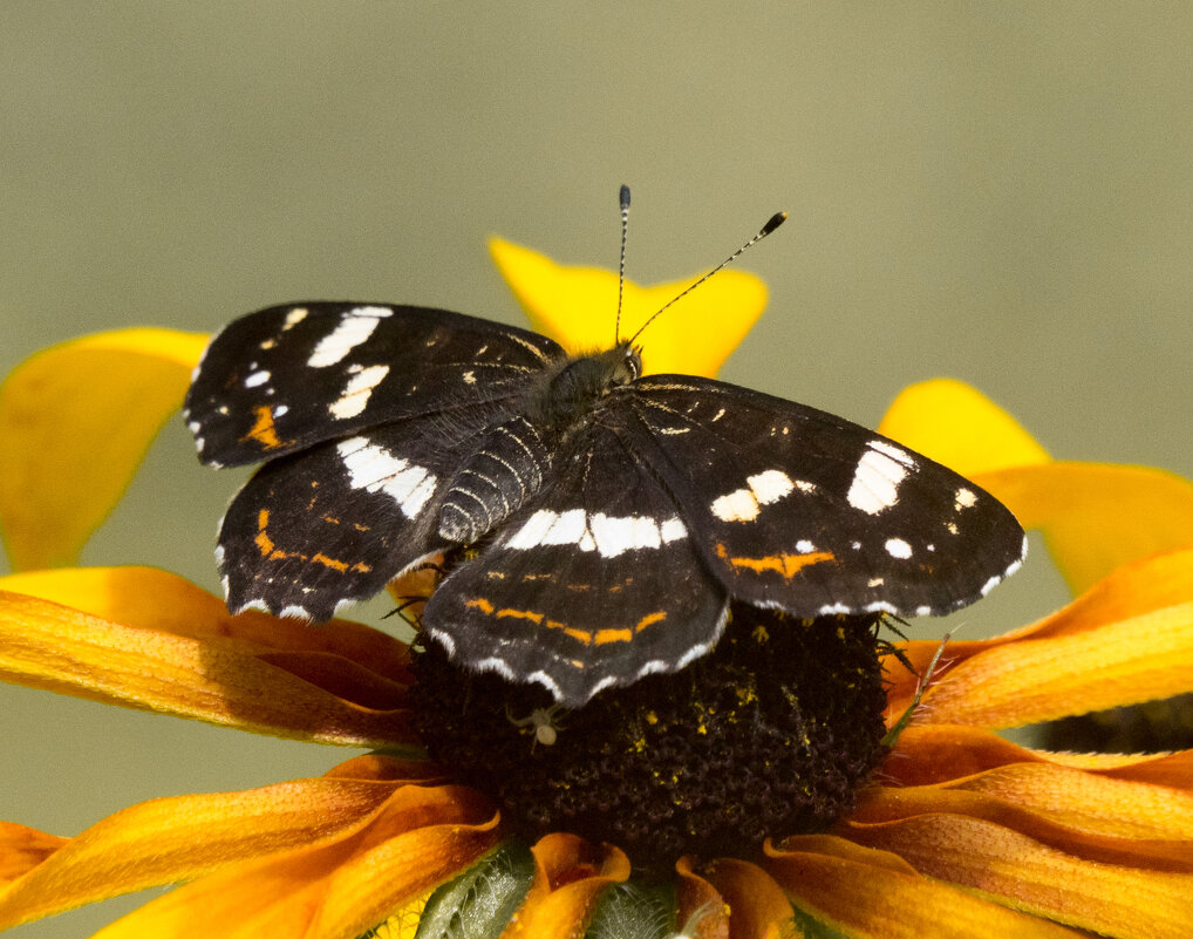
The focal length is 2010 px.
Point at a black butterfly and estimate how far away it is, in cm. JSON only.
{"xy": [560, 492], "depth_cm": 8.7}
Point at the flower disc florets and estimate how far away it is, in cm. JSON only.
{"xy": [676, 741], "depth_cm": 8.2}
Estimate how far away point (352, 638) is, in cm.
9.6
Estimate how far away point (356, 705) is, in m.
0.091
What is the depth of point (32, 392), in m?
0.101
